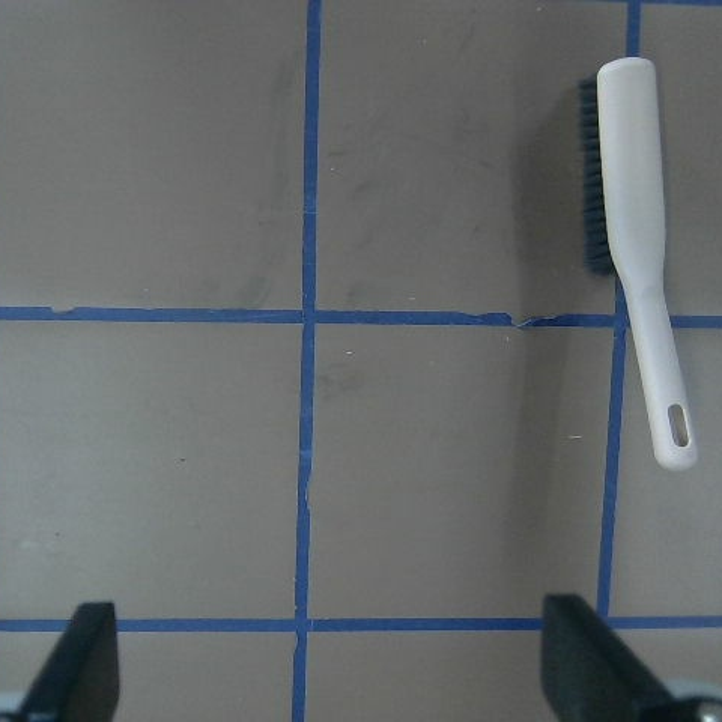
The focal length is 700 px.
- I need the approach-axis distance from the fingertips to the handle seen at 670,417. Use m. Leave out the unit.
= 0.299
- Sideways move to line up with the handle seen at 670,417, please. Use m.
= right 0.249
